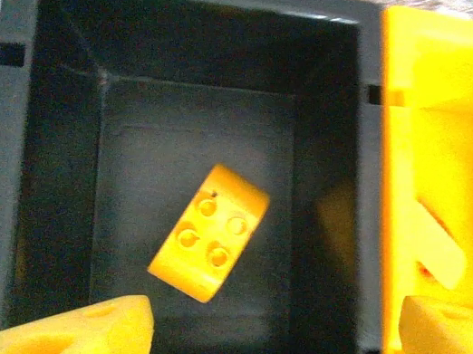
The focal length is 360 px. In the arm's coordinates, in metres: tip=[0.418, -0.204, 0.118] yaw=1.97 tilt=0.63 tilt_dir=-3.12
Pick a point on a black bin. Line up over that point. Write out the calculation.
Black bin: at (130, 146)
Spot straight below the gripper: (229, 274)
Offset right in the picture ≈ -0.050 m
Offset up in the picture ≈ 0.064 m
Picture right, in the arm's axes = (cos(yaw), sin(yaw)) = (cos(1.97), sin(1.97)) = (-0.389, 0.921)
Picture up, in the arm's axes = (-sin(yaw), cos(yaw)) = (-0.921, -0.389)
Move = offset right × picture right + offset up × picture up = -0.050 × (-0.389, 0.921) + 0.064 × (-0.921, -0.389) = (-0.039, -0.071) m
New position = tip + move = (0.418, -0.204) + (-0.039, -0.071) = (0.379, -0.275) m
Distance to move = √((-0.039)² + (-0.071)²) = 0.081 m
Lined up before the move (within 0.02 m)? 0.081 ≥ 0.02, so no
